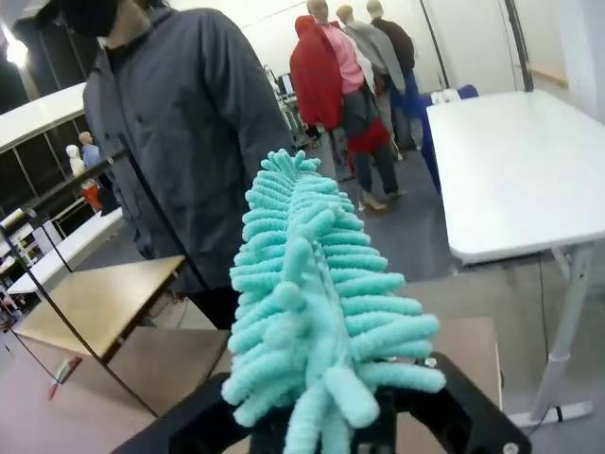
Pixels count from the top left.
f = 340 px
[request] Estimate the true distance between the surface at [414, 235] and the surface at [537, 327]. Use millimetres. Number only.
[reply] 1011
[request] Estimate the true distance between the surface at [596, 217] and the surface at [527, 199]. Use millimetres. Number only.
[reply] 151
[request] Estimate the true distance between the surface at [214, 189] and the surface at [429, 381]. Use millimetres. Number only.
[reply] 624
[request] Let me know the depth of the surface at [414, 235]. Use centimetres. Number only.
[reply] 203.1
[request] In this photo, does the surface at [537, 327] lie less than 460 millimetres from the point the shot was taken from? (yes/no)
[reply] No
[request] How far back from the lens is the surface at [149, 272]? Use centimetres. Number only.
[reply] 46.7
